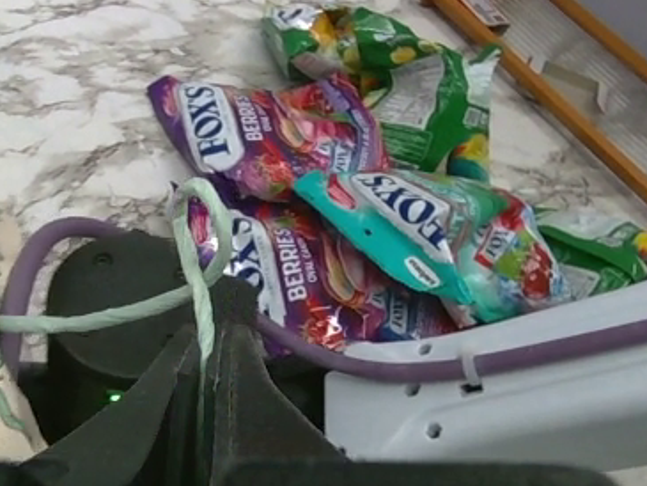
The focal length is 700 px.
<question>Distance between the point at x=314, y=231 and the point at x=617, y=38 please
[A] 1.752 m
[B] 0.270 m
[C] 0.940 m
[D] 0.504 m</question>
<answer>[D]</answer>
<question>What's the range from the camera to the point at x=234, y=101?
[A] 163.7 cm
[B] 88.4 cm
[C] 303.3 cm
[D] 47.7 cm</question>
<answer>[D]</answer>
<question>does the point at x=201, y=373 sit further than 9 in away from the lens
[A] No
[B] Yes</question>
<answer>[A]</answer>
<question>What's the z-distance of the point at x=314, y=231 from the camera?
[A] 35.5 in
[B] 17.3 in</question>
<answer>[B]</answer>
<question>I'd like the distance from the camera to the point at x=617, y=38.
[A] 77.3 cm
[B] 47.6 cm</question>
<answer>[A]</answer>
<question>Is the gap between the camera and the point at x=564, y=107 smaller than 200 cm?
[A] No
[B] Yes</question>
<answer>[B]</answer>
